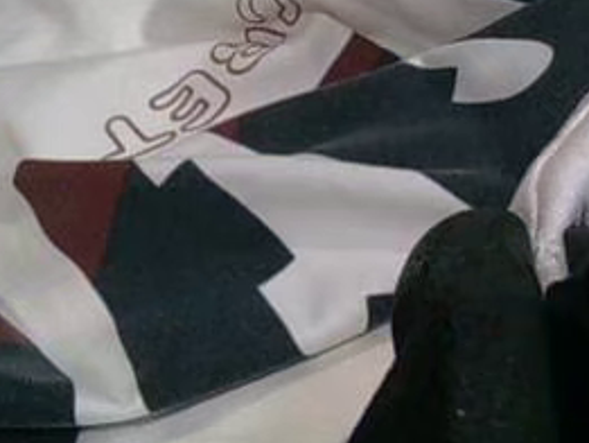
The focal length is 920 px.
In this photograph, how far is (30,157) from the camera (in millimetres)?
224

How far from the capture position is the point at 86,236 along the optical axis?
189 mm

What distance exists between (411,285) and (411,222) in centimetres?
8.1

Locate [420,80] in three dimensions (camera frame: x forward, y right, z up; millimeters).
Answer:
(185, 26, 29)

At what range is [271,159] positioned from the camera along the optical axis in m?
0.179

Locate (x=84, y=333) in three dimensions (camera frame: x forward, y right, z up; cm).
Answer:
(17.3, -3.6, -2.0)

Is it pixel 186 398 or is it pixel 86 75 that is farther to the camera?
pixel 86 75

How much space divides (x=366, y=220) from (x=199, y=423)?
4.5 centimetres

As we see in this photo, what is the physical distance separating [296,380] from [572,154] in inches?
2.56

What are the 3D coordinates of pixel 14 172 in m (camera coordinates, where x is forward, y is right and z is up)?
(0.216, -0.060, 0.011)

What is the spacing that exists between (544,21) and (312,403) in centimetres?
8.5

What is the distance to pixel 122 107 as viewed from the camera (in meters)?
0.229

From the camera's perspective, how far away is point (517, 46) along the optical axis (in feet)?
0.572

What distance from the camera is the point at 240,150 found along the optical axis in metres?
0.193

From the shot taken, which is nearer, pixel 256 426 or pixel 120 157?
pixel 256 426

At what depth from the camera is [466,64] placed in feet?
0.593

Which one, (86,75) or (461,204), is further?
(86,75)

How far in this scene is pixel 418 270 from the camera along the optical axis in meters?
0.084

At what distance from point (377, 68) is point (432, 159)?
0.133 feet

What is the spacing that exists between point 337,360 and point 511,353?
0.300ft

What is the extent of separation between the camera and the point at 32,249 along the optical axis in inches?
7.45
